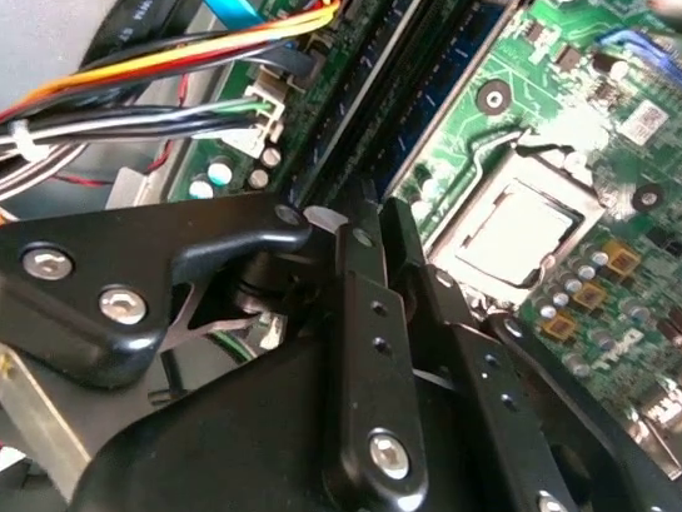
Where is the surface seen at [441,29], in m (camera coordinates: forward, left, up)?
(0.146, -0.030, 0.068)

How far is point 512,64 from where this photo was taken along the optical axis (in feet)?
0.520

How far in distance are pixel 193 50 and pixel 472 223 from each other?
4.56 inches

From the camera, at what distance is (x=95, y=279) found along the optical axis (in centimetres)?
7.1

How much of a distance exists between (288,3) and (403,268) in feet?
0.288

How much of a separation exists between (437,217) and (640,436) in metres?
0.163

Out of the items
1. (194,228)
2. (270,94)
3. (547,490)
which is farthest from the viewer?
(270,94)

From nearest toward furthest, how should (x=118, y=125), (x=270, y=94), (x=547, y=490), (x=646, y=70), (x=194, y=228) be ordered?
(x=547, y=490)
(x=194, y=228)
(x=118, y=125)
(x=270, y=94)
(x=646, y=70)

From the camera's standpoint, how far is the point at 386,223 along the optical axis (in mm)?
151

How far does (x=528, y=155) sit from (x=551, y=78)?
2.6cm

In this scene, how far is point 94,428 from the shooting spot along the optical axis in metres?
0.063

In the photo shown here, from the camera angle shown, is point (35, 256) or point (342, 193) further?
point (342, 193)

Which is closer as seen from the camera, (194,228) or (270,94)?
(194,228)

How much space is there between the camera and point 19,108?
0.109 m

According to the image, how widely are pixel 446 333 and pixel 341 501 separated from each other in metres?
0.047

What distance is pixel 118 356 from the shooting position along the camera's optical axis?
6.5 cm

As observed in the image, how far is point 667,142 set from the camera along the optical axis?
175mm

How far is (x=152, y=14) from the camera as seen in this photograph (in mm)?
102

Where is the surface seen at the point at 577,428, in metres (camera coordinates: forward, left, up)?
(0.096, -0.045, -0.033)

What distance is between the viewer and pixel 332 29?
0.148 meters

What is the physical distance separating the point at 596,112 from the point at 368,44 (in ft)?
0.271

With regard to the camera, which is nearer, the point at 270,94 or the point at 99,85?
the point at 99,85

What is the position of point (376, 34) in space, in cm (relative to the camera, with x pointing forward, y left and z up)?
(14.5, -1.0, 6.6)
